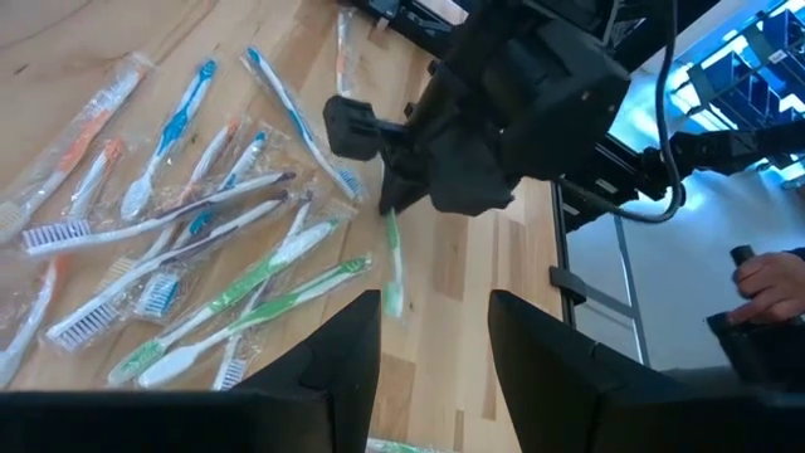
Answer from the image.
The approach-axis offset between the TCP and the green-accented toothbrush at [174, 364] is 11.2 cm.
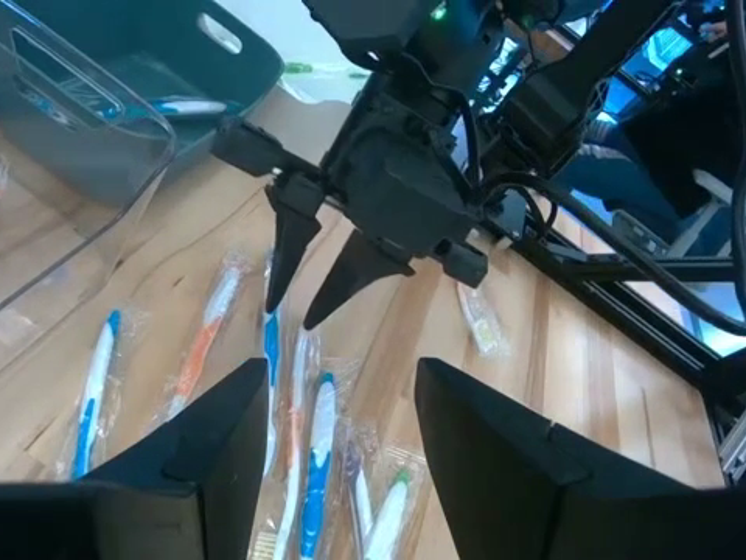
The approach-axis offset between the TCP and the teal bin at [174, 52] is 40.2 cm.
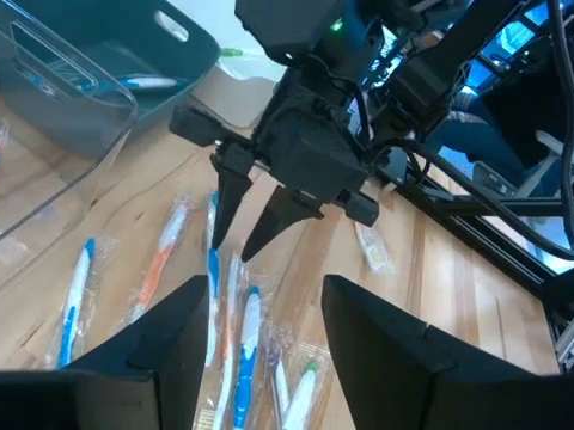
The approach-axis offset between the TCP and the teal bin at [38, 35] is 20.1 cm.
